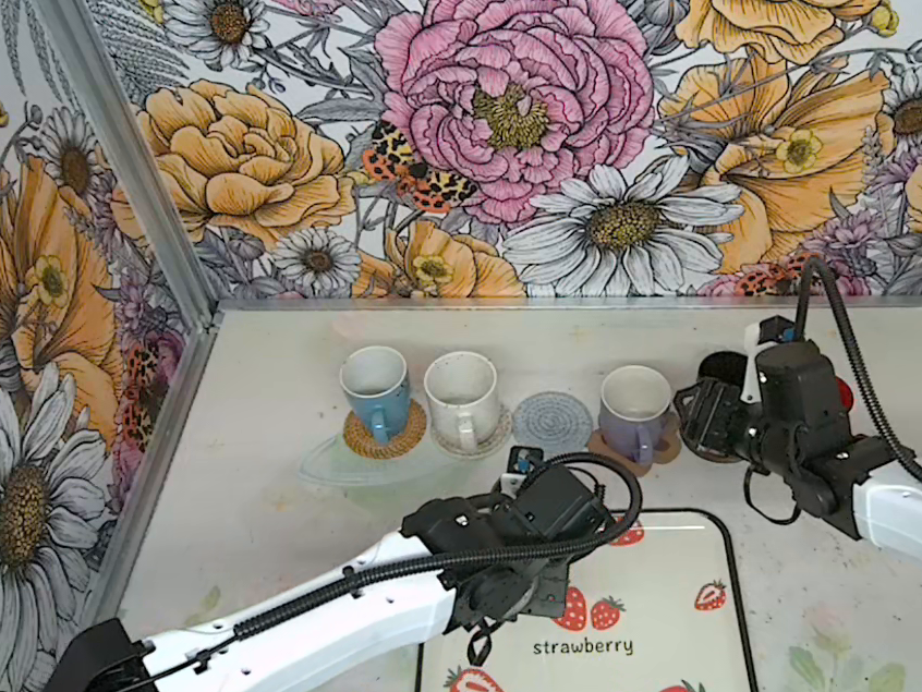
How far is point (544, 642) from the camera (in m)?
0.901
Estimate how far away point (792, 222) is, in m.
1.187
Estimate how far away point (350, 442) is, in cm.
107.8
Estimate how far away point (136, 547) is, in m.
0.990
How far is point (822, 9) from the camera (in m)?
0.957
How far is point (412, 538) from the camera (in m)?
0.557
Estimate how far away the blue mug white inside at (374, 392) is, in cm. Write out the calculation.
Edge pixels: (374, 344), (374, 441)
Physical size ≈ 12.5 cm
Size in pixels = 441 - 344 = 97 px
Focal length ≈ 830 px
Distance = focal length * physical size / size in pixels = 830 * 12.5 / 97 = 107.0 cm
